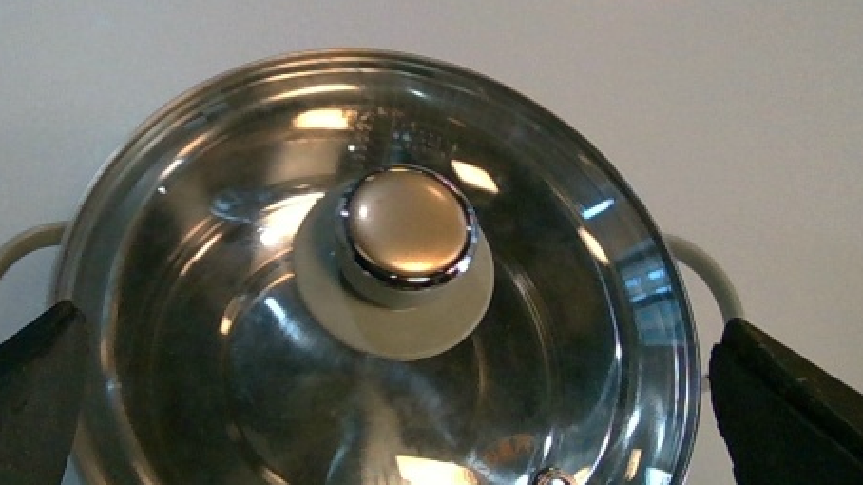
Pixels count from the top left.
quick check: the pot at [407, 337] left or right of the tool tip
Going by the photo, right.
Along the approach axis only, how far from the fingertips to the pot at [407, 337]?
About 0.112 m.
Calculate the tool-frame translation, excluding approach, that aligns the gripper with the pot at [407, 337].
Shift 0.018 m right and 0.101 m down.
